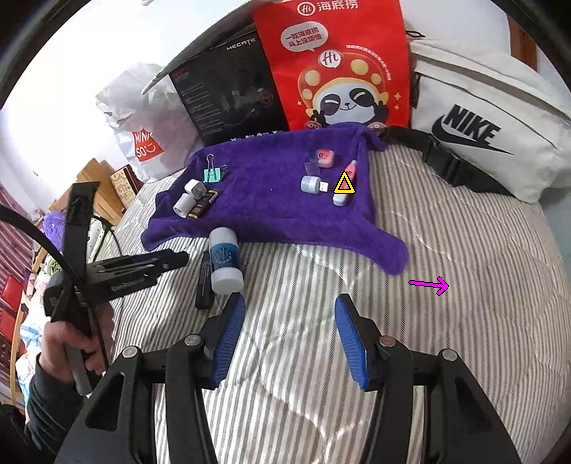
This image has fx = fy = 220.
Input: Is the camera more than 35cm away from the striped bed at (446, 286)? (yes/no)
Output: no
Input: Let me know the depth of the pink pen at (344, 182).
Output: It's about 27.4cm away.
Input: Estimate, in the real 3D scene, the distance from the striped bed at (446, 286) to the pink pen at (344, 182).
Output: I get 17.7cm.
